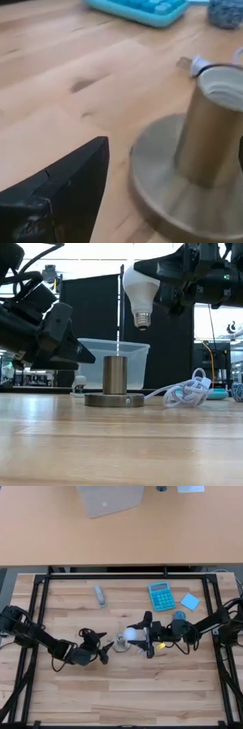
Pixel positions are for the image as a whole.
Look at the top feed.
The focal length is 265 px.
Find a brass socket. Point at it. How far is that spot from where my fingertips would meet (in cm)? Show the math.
Where the fingertips would meet: at (176, 150), depth ≈ 11.0 cm
Brass socket: at (225, 122), depth ≈ 12.9 cm
Forward = object depth - fingertip depth = 12.9 - 11.0 = 1.9 cm
Right of the fingertips ≈ 2.6 cm
Down from the fingertips ≈ -1.0 cm
Total distance = √(forward² + right² + down²) = √(1.9² + 2.6² + (-1.0)²) = 3.4 cm
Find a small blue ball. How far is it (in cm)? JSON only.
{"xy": [227, 10], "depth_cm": 38.3}
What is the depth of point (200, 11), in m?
0.459
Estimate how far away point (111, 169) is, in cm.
17.5
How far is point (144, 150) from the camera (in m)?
0.174
